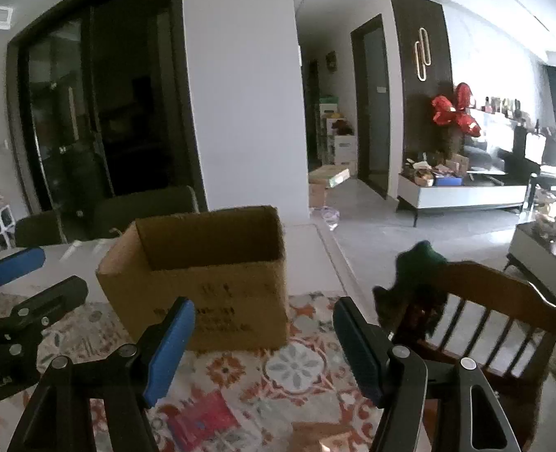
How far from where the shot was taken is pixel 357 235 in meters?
2.05

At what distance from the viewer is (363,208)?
8.353 feet

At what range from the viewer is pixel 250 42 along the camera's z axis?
1067 millimetres

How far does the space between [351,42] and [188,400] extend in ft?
12.27

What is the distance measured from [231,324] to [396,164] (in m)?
2.50

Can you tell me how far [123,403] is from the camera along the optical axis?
0.163 feet

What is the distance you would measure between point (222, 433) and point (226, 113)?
1336 mm

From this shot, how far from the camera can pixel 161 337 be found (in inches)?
3.26

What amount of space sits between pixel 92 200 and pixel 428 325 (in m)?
1.98

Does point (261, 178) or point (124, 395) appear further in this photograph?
point (261, 178)

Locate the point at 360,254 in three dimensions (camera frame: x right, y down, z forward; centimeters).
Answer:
(61.2, 20.6, 181.2)

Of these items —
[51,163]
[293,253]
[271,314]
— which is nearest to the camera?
[271,314]

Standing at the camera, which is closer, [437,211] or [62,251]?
[62,251]

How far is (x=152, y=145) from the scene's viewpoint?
143.1cm

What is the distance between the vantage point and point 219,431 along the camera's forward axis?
210 mm

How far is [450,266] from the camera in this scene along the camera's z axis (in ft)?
1.16

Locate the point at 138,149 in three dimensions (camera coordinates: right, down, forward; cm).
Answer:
(-89.6, -50.5, 141.6)

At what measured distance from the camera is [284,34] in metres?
1.06

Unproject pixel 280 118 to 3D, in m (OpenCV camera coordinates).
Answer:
(0.020, -0.574, 1.278)

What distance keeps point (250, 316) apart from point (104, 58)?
179.8 cm

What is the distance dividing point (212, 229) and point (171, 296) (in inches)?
5.70

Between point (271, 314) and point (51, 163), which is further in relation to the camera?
point (51, 163)

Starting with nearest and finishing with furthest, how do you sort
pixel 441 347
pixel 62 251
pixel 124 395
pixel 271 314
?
pixel 124 395 → pixel 271 314 → pixel 441 347 → pixel 62 251
